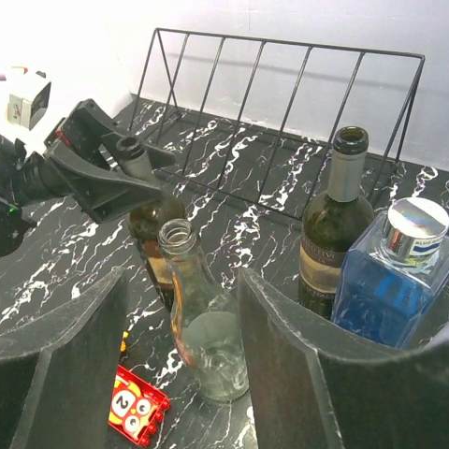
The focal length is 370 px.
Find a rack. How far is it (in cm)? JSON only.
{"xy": [173, 114], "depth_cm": 92.5}
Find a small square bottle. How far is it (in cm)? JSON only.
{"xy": [398, 267], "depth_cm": 23.9}
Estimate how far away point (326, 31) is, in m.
0.612
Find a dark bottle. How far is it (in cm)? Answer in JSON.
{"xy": [146, 219], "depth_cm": 42.0}
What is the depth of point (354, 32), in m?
0.586
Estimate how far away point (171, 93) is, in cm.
81.4
